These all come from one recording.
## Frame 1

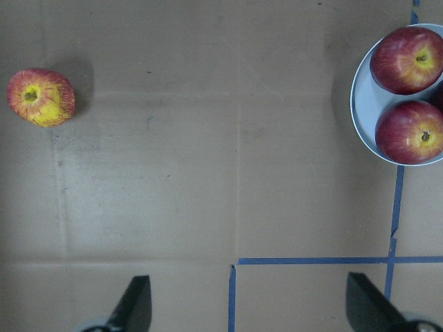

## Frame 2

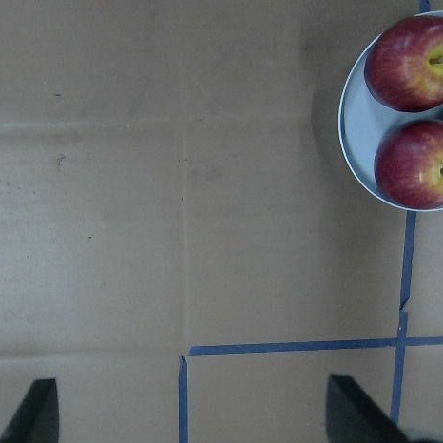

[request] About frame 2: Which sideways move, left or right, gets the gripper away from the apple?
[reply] left
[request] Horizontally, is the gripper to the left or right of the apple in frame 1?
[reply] right
